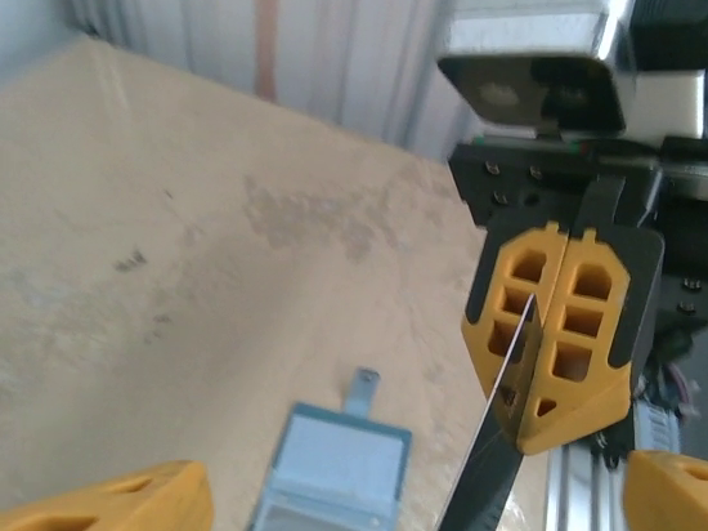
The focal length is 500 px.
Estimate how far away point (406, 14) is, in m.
0.628
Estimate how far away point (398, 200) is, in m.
0.624
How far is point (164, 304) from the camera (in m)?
0.461
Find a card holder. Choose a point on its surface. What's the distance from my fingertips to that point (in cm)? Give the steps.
Where the fingertips would meet: pixel (411, 475), depth ≈ 9.4 cm
Card holder: pixel (339, 471), depth ≈ 40.0 cm
Ahead = object depth - fingertip depth = 40.0 - 9.4 = 30.6 cm
Right of the fingertips ≈ -5.5 cm
Down from the fingertips ≈ 10.9 cm
Distance = √(ahead² + right² + down²) = √(30.6² + (-5.5)² + 10.9²) = 32.9 cm
